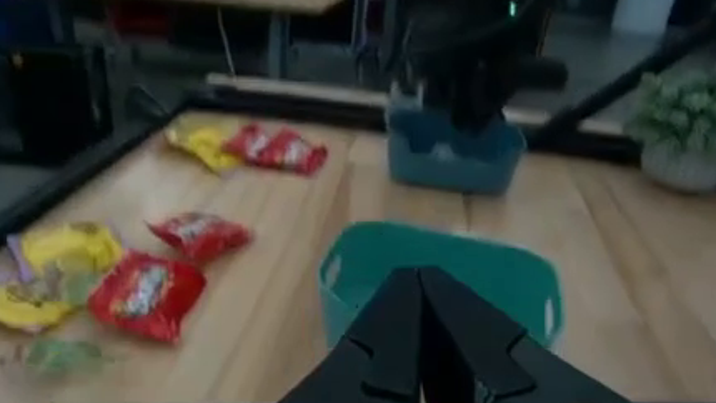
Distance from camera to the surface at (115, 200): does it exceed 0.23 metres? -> yep
